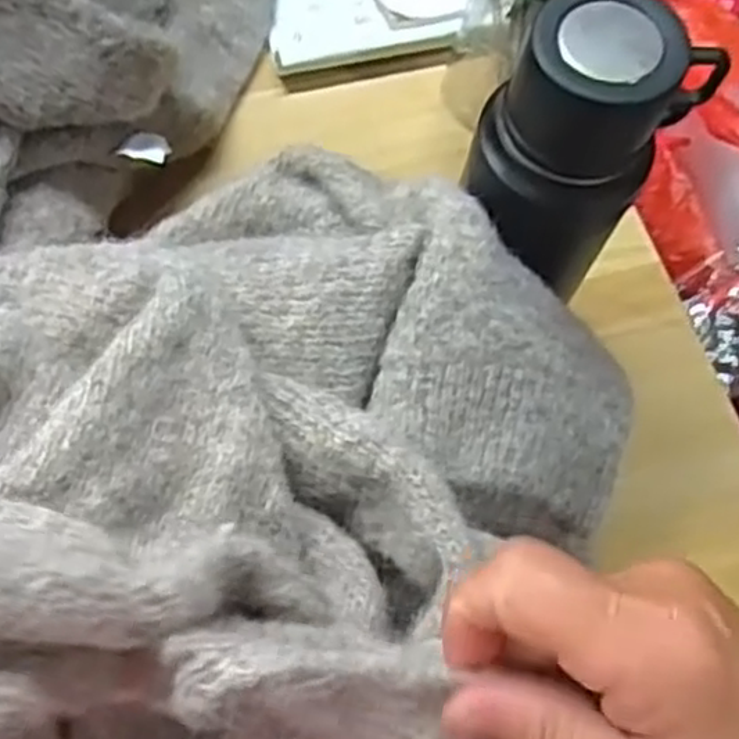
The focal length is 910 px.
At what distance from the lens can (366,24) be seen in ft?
2.35

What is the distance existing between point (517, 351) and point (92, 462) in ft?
0.66

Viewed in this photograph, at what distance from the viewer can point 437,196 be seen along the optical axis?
17.91 inches

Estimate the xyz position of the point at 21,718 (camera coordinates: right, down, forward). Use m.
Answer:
(-0.082, 0.083, 0.203)

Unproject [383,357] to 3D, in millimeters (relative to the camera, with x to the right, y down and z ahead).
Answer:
(6, -5, 429)

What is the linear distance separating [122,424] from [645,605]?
21.7 cm

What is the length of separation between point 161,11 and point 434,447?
38.9 cm

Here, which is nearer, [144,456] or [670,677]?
[670,677]

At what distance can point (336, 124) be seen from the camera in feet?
2.29

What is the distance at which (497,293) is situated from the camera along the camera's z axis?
0.43 metres

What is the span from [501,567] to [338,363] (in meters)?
0.22

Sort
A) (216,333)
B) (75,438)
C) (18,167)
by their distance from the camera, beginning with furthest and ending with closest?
(18,167) → (216,333) → (75,438)

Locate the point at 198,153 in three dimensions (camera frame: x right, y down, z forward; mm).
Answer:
(-118, -147, 631)

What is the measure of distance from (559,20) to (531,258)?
0.12m

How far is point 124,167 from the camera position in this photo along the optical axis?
591 millimetres

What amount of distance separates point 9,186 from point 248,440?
0.26m

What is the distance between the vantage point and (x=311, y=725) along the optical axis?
218 mm

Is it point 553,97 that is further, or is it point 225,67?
point 225,67

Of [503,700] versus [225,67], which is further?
[225,67]

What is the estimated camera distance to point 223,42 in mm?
666

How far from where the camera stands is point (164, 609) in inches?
8.33

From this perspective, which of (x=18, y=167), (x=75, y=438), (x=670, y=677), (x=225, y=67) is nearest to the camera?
(x=670, y=677)

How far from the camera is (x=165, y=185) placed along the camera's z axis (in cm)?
61.9
